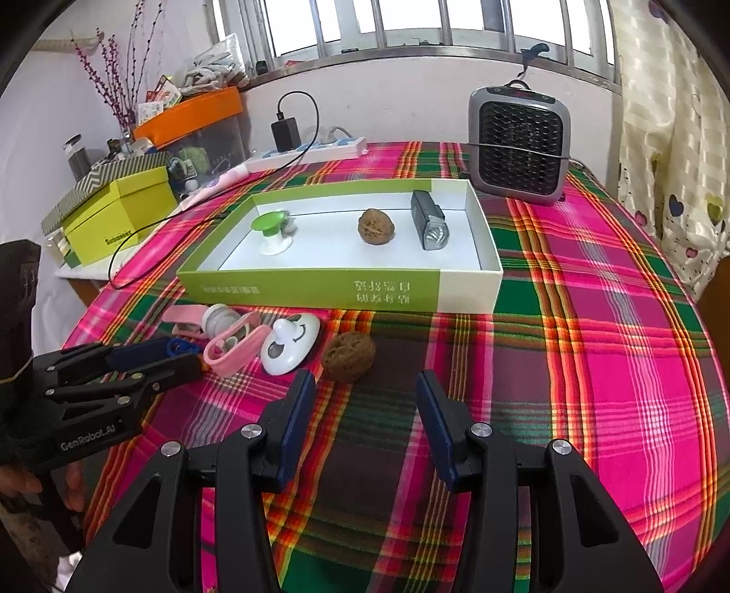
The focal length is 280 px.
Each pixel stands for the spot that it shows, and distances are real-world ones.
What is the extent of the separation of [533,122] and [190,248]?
421mm

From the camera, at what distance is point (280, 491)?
0.064 meters

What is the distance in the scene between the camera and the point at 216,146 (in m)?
0.515

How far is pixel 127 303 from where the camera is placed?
0.810 feet

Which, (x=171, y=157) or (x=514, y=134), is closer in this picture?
(x=514, y=134)

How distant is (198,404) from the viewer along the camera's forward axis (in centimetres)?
14.9

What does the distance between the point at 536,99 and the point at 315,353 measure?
0.313 meters

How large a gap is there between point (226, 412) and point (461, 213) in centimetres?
26.2

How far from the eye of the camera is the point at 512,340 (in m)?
0.151

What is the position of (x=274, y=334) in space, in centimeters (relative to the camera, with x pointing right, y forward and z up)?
(-5.1, 15.5, -1.6)

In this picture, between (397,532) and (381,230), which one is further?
(381,230)

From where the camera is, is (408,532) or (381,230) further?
(381,230)

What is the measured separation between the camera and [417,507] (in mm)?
99

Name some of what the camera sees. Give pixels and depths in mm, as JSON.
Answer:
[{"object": "white smiley gadget", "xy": [292, 342], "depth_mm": 148}, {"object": "green-and-white box", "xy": [310, 288], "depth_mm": 175}, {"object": "grey heater", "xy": [520, 146], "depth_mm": 224}]

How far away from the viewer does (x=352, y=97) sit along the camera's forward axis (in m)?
0.497

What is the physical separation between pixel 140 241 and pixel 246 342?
1.324ft

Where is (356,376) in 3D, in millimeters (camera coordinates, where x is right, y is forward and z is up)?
(-4, 143, -37)

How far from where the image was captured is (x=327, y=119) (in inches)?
21.52
